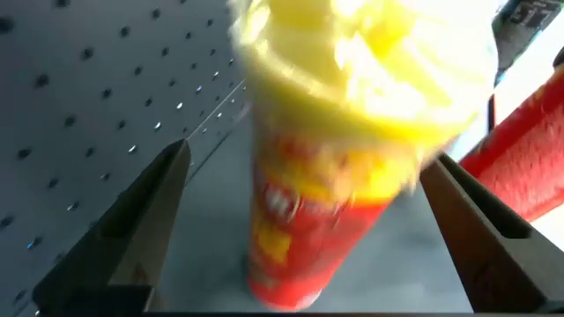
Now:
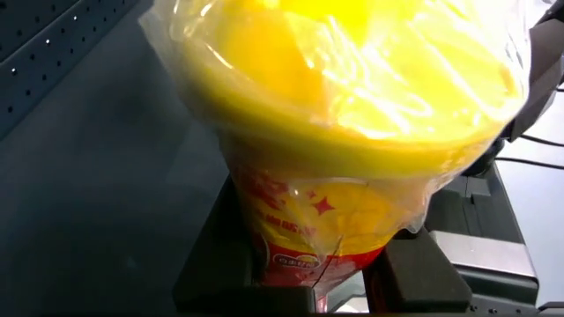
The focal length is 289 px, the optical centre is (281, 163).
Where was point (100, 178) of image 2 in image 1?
hidden
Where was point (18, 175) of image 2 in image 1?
[206, 223]
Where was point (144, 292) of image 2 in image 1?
out of view
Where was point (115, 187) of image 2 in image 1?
hidden
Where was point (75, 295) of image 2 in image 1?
out of view
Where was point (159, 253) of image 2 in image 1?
out of view
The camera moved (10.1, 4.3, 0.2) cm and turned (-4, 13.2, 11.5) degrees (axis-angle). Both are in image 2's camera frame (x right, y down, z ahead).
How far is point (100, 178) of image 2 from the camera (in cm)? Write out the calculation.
In image 1: hidden, so can't triangulate
Depth by eye ~ 24.1 cm
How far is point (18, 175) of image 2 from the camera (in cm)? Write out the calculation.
In image 1: (206, 223)
Lens distortion: small
Without the rotation = (206, 223) rotated by (4, -13.2, -11.5) degrees = (144, 228)
Disparity in x = 144 - 18 = 126 px
Pixels from centre = 144 - 281 = -137 px
Depth = (focal length * move right - pixels from centre * move ahead) / disparity = (289 * 10.1 - (-137) * 0.2) / 126 = (2918.9 - (-27.4)) / 126 = 2946.3 / 126 = 23.4 cm
